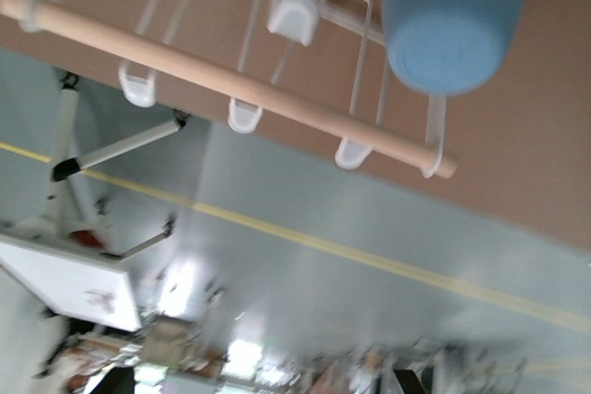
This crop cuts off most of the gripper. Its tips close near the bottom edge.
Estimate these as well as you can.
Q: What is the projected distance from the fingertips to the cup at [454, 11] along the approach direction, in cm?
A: approximately 3.6 centimeters
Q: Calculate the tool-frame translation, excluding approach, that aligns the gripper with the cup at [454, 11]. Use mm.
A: right: 81 millimeters, up: 147 millimeters
